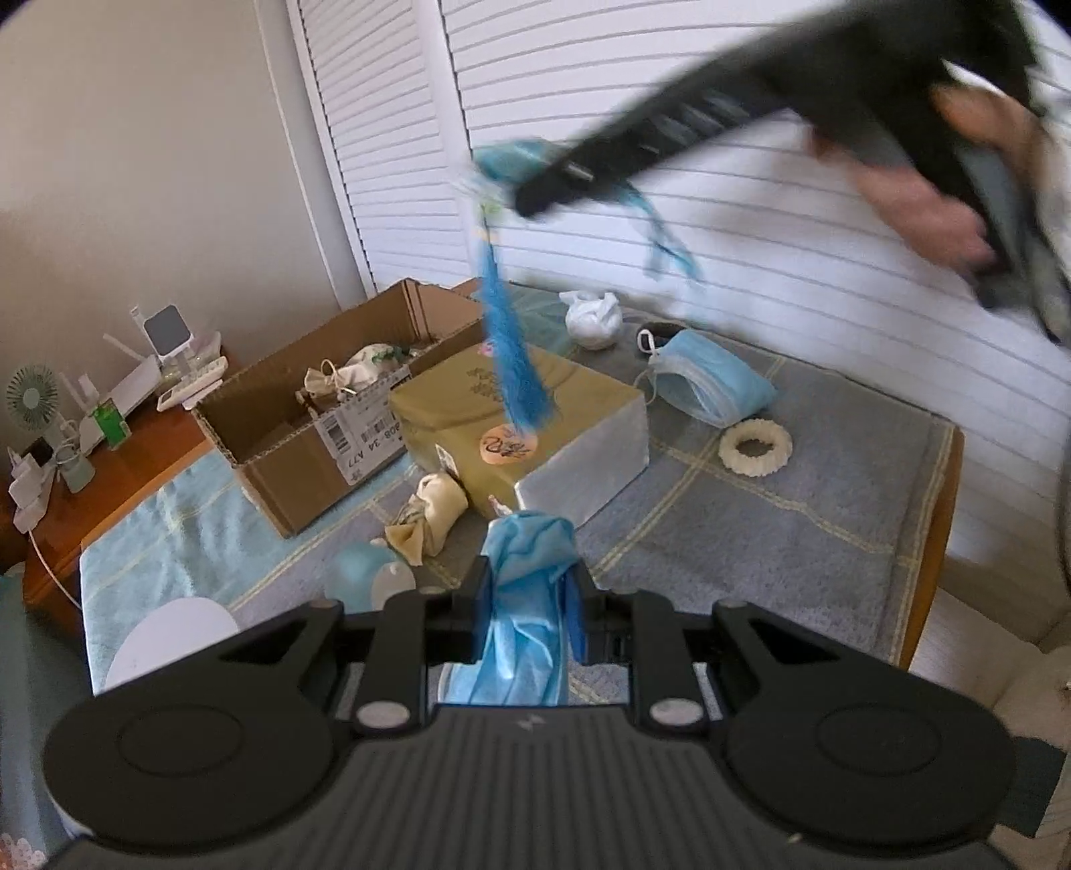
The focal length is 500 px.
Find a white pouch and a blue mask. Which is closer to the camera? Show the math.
White pouch: pixel (593, 318), depth ~ 39.4 cm
Blue mask: pixel (693, 373), depth ~ 31.0 cm
Depths: 31.0 < 39.4
Closer: blue mask
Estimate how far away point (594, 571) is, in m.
0.254
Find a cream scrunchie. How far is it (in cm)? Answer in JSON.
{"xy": [753, 430], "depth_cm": 29.5}
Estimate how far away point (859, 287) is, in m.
0.302
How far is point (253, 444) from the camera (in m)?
0.383
